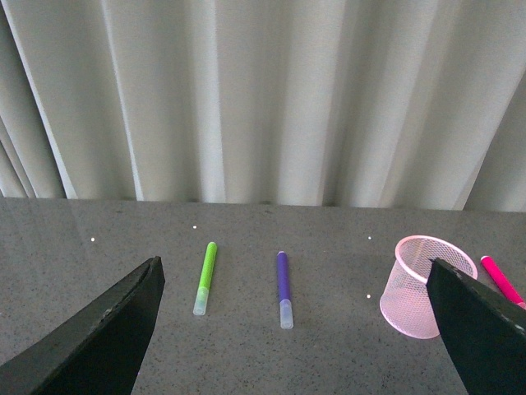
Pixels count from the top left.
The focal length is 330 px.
Image up/down needed from the gripper axis for the purple pen located at 283,288 ... down
depth reading for the purple pen located at 283,288 ... 45.6 centimetres
